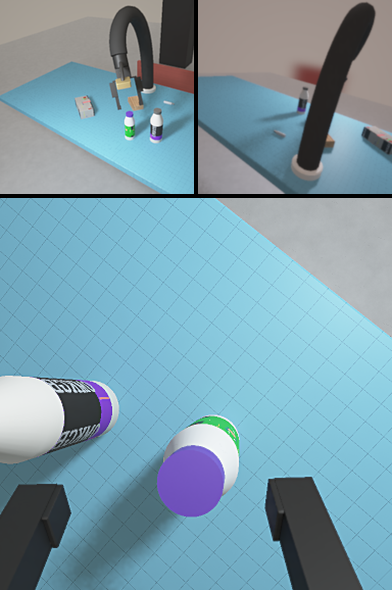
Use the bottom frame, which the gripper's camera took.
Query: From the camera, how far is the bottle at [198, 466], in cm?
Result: Approximately 14.7 centimetres
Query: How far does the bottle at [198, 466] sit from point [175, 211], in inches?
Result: Approximately 8.8 inches
